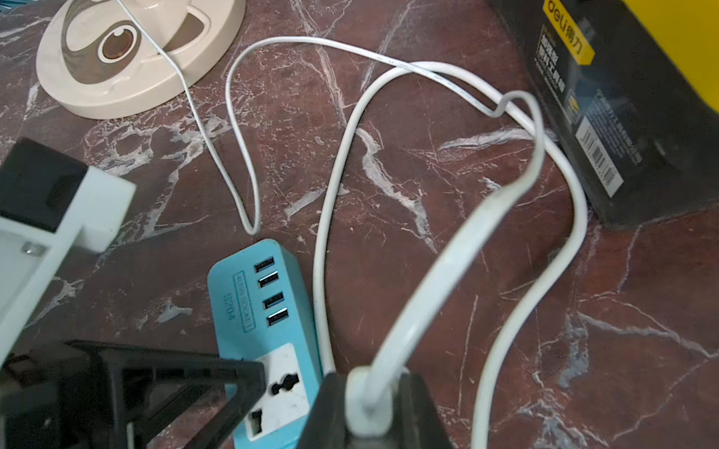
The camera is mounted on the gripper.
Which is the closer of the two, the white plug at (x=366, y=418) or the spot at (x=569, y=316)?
The white plug at (x=366, y=418).

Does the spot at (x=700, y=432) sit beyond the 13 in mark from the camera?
No.

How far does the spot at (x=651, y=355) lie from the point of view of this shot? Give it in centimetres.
Roughly 20.5 cm.

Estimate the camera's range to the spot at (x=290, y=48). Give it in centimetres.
Roughly 33.9 cm.

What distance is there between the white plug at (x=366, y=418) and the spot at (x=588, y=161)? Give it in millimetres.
Roughly 204 mm.

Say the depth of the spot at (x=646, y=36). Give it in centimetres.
Roughly 12.5 cm.

